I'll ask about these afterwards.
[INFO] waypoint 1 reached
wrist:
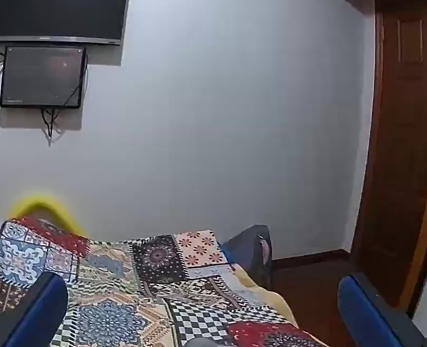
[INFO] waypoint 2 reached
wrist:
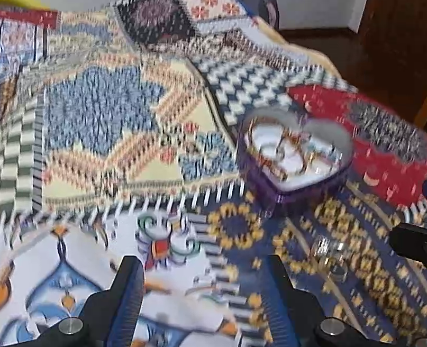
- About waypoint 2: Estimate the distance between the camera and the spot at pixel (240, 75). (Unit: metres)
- 0.37 m.
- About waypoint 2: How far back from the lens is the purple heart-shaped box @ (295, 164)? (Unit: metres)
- 0.26 m.
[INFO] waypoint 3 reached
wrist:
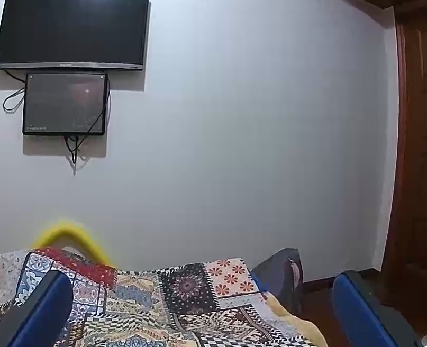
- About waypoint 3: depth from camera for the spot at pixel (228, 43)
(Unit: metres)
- 1.63 m.
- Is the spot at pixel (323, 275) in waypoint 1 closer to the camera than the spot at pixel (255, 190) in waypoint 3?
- No.
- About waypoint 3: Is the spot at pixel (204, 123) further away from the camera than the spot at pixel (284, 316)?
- Yes.
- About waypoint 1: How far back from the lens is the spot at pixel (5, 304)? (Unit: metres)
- 0.53 m.
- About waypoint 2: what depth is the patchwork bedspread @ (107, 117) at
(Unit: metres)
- 0.29 m.
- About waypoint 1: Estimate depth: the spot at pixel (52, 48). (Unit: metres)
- 1.27 m.
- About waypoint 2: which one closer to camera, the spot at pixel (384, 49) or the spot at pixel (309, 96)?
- The spot at pixel (309, 96).
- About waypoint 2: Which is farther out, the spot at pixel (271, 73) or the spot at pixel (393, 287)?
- The spot at pixel (271, 73).
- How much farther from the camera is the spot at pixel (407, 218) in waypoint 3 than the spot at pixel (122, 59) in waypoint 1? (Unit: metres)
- 0.43 m.
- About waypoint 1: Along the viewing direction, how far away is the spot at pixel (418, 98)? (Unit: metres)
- 1.72 m.
